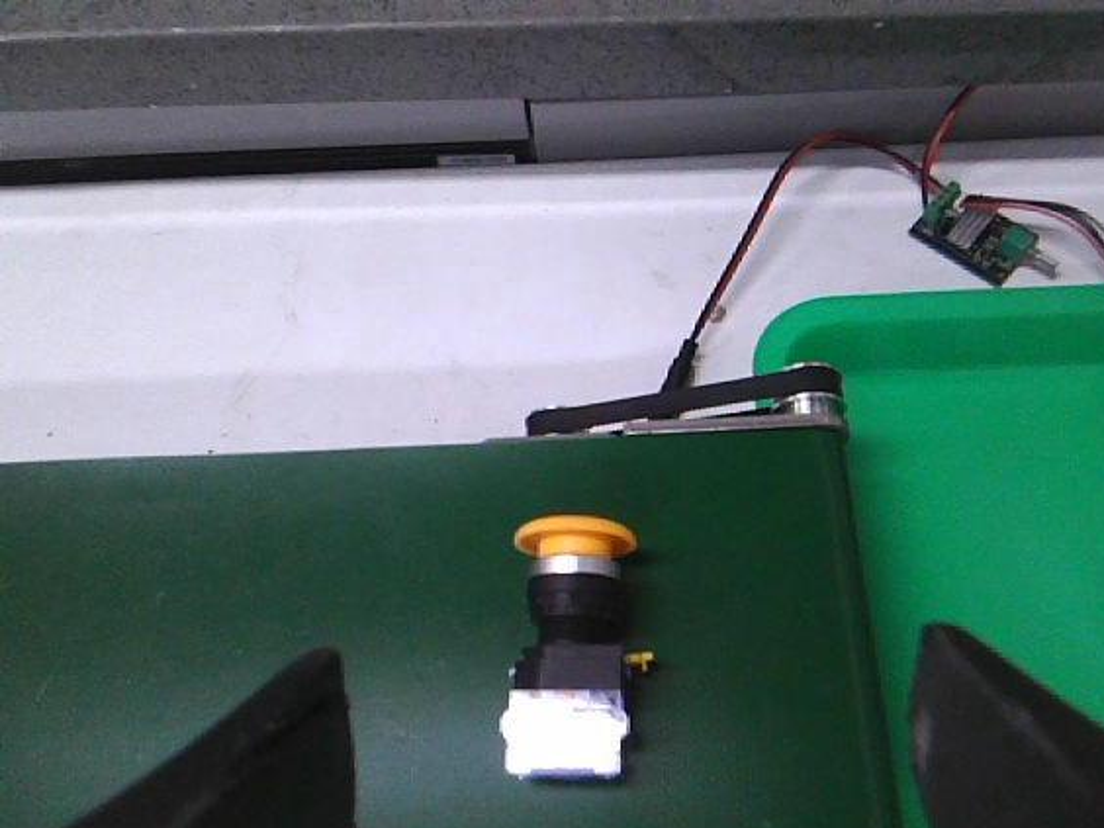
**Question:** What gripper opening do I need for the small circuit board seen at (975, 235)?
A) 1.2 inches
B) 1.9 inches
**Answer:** A)

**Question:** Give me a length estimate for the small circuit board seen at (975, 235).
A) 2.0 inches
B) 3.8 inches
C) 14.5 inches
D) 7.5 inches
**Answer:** A)

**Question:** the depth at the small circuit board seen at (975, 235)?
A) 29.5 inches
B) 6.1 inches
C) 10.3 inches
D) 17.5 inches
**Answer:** D)

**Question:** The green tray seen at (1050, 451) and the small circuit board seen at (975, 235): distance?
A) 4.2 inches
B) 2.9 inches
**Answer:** A)

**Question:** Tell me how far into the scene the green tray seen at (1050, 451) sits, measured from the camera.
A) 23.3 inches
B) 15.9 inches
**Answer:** B)

